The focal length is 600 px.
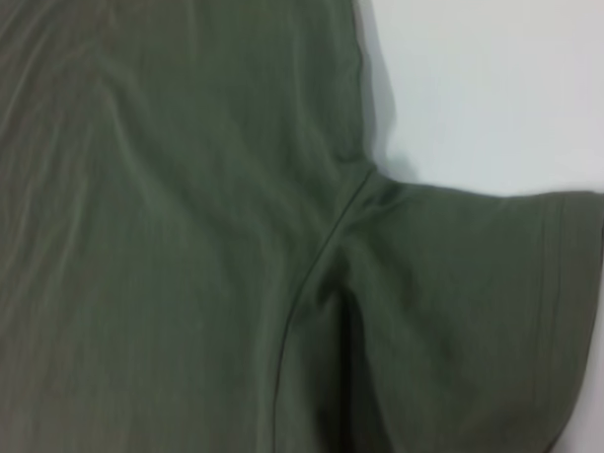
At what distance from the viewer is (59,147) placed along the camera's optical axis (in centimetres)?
41.9

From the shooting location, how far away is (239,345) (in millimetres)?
271

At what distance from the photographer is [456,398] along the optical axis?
0.212 m

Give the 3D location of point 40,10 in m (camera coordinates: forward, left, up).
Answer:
(0.518, 0.223, 0.185)

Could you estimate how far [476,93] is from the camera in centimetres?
25.3

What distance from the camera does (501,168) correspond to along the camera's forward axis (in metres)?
0.234

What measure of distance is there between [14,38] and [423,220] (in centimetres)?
44.4

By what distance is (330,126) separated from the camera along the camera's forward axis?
0.284m

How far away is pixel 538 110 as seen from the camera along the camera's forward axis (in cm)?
23.5

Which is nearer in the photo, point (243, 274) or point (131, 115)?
point (243, 274)

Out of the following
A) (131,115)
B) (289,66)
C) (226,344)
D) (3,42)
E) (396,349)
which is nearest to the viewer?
(396,349)

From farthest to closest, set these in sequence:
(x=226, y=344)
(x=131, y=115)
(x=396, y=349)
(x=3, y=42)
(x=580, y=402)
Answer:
(x=3, y=42), (x=131, y=115), (x=226, y=344), (x=396, y=349), (x=580, y=402)

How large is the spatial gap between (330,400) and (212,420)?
0.062 metres

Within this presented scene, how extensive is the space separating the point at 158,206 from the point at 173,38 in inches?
4.88

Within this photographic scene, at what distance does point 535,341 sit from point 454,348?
1.11 inches

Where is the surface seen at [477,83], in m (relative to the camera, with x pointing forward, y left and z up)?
(0.255, -0.074, 0.061)

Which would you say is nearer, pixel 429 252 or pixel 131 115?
pixel 429 252

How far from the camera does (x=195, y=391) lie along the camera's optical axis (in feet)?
0.902

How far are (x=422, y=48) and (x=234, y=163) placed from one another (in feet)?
0.362

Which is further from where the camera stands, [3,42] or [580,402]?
[3,42]

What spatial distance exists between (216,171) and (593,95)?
18.3 centimetres

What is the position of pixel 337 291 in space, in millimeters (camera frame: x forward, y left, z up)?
(249, -15, -27)

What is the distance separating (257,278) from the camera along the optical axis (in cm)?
27.8
